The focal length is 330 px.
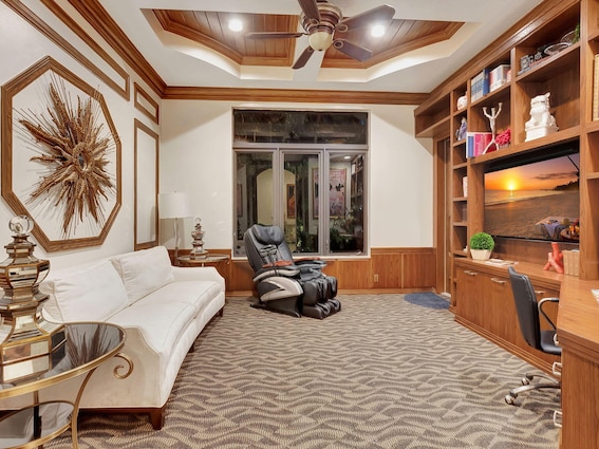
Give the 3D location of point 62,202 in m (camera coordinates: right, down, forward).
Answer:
(-1.80, -0.17, 2.53)

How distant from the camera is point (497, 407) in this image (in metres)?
2.06

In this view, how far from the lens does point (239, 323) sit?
370cm

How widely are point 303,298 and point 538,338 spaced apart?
93.8 inches

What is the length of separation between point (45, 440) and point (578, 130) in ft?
11.9

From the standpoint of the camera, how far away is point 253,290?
4951 mm

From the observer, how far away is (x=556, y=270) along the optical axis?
2.82 meters

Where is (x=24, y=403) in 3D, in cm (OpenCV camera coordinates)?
(-147, 96, 178)

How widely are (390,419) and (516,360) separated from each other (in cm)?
146

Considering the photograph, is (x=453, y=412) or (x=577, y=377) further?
(x=453, y=412)

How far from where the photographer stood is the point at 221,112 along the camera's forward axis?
4948 millimetres

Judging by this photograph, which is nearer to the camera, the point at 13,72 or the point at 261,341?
the point at 13,72

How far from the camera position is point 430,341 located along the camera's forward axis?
3.17 metres

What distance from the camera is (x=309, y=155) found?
5.26 metres

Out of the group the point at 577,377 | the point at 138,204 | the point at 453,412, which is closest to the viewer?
the point at 577,377

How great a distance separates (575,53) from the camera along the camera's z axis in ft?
8.54

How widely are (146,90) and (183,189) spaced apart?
139cm

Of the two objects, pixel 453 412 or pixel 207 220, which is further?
pixel 207 220

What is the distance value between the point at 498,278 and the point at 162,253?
3.35 m

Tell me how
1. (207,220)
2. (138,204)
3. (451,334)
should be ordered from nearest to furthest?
(451,334)
(138,204)
(207,220)

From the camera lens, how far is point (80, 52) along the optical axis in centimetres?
276

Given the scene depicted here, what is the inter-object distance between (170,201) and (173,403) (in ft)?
8.60

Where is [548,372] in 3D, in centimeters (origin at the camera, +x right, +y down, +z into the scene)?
(185, 110, 249)
